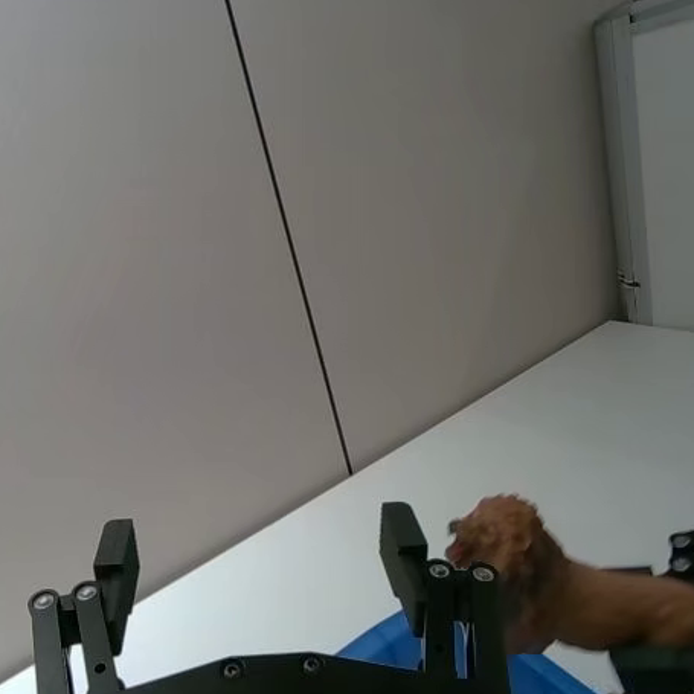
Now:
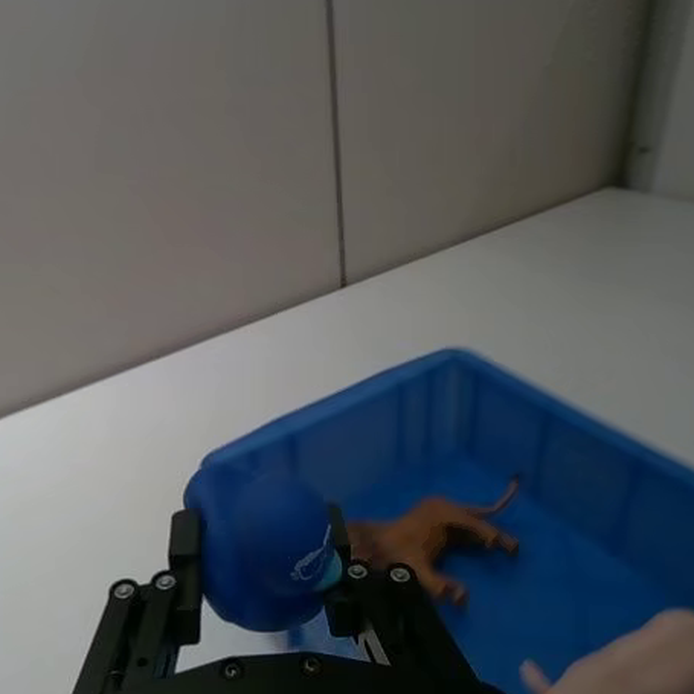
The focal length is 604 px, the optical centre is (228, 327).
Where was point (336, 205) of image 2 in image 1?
[328, 401]
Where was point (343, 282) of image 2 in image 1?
[351, 470]
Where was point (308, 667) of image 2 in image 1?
on the gripper
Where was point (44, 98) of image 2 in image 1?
[32, 374]
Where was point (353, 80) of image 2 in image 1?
[322, 288]
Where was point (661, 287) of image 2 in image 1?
[673, 445]
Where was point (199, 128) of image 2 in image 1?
[180, 366]
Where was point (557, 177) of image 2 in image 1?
[552, 322]
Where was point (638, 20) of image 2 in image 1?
[594, 169]
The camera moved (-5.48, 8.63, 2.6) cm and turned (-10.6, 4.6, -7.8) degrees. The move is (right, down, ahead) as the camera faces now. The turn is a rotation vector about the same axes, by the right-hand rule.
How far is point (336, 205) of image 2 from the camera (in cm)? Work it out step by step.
Same point in image 1: (328, 401)
Lens distortion: small
Without the rotation = (328, 401) rotated by (10.6, -4.6, 7.8) degrees = (275, 298)
Disparity in y = 298 − 205 = 93 px
Pixels from centre = 298 − 327 = -29 px
Depth = (focal length × move down − pixels from centre × move ahead) ÷ disparity = (604 × 8.63 − (-29) × 2.6) ÷ 93 = (5212.52 − (-75.4)) ÷ 93 = 5287.92 ÷ 93 = 56.9 cm
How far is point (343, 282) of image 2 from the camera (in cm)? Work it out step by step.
Same point in image 1: (351, 470)
Lens distortion: small
Without the rotation = (351, 470) rotated by (10.6, -4.6, 7.8) degrees = (286, 366)
Disparity in y = 366 − 282 = 84 px
Pixels from centre = 366 − 327 = 39 px
Depth = (focal length × move down − pixels from centre × move ahead) ÷ disparity = (604 × 8.63 − 39 × 2.6) ÷ 84 = (5212.52 − 101.4) ÷ 84 = 5111.12 ÷ 84 = 60.8 cm
